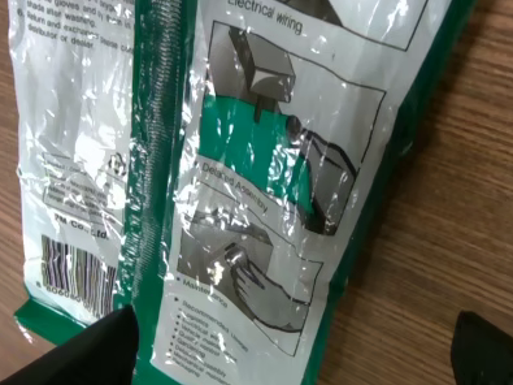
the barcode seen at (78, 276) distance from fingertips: 0.117 m
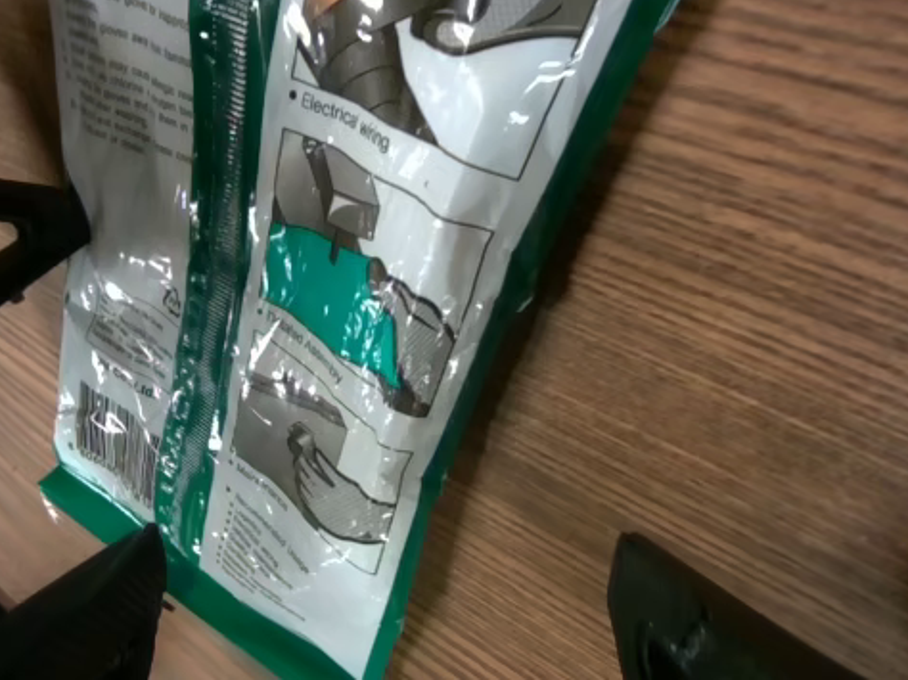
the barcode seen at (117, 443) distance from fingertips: 0.127 m
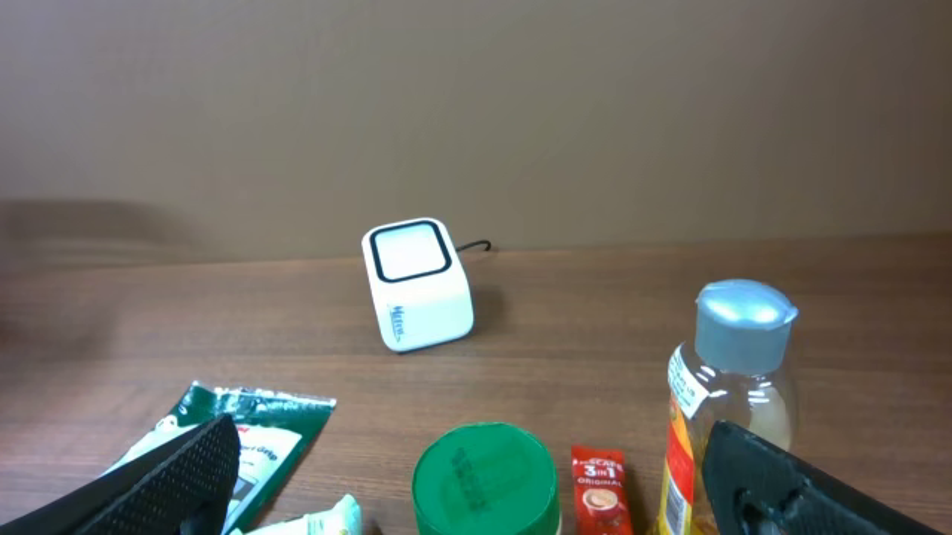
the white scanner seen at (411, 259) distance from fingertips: 0.379 m
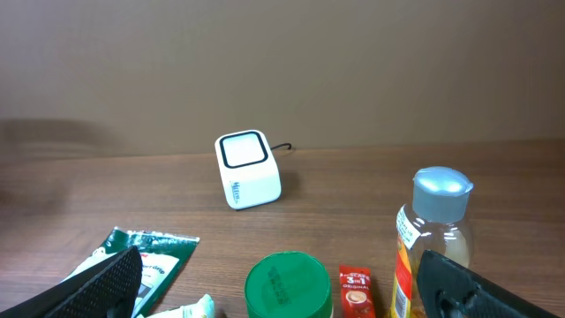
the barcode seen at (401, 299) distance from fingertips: 0.177 m
